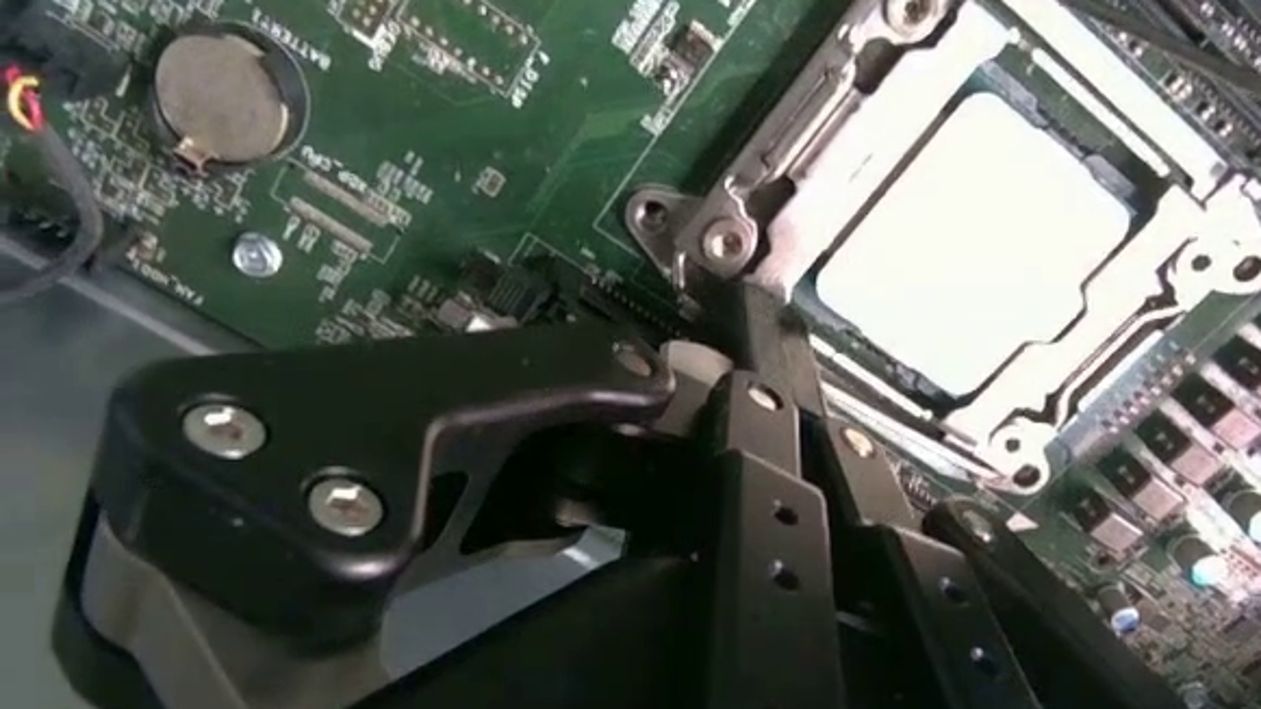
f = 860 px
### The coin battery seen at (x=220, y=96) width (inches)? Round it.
1

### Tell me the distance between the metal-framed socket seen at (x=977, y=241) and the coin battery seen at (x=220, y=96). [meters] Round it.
0.13

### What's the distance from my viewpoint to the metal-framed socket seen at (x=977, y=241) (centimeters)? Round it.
15

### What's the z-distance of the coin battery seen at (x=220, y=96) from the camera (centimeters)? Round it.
14

